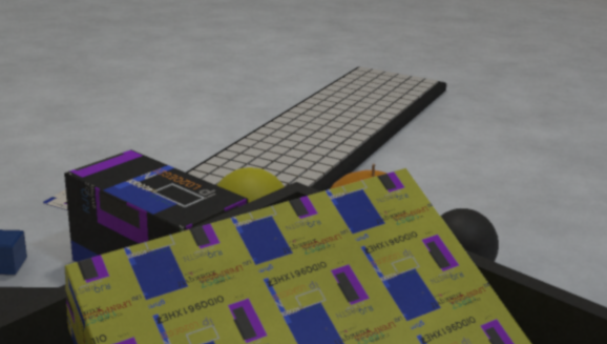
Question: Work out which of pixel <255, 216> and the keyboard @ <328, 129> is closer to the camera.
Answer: pixel <255, 216>

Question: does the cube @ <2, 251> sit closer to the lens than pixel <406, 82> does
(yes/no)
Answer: Yes.

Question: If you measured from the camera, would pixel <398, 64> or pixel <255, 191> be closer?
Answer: pixel <255, 191>

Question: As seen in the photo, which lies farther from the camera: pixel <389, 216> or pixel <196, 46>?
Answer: pixel <196, 46>

